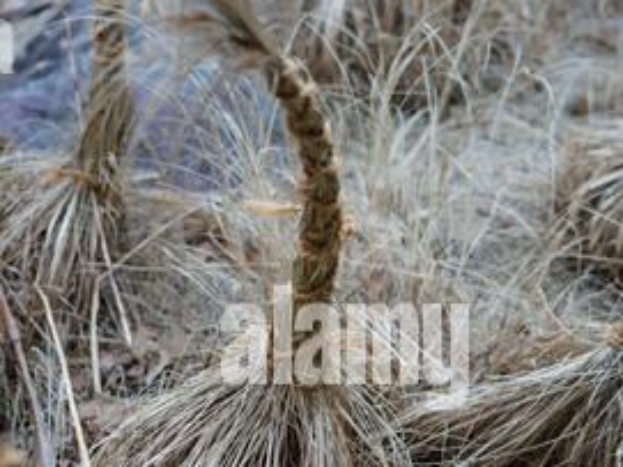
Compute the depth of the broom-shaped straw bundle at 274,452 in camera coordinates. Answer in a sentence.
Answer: The camera is 217 centimetres from the broom-shaped straw bundle at 274,452.
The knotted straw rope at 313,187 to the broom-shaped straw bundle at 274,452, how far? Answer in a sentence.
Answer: My estimate is 43 centimetres.
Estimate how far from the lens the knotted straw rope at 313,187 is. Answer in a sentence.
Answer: It's roughly 189 centimetres from the lens.
